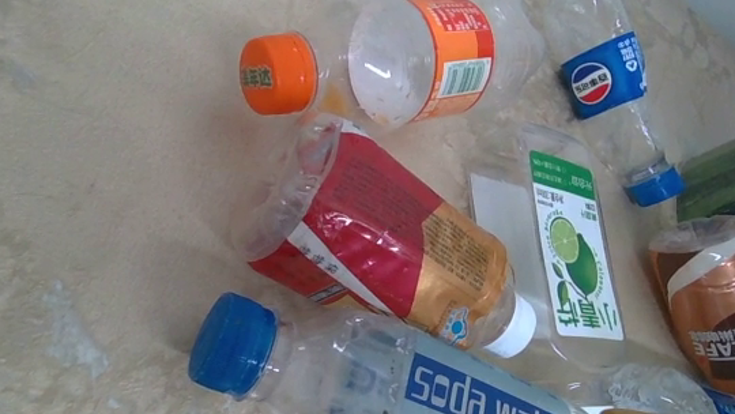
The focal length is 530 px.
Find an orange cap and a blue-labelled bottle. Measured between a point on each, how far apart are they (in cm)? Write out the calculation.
Orange cap: pixel (276, 63), depth ≈ 19.7 cm
Blue-labelled bottle: pixel (595, 46), depth ≈ 34.8 cm
Difference across the image ≈ 20.9 cm
Depth difference = 34.8 - 19.7 = 15.1 cm
Total distance = √(difference across the image² + depth difference²) = √(20.9² + 15.1²) = 25.8 cm
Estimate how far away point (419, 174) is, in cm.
28.0
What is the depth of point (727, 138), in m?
0.496
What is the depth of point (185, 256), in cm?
20.5
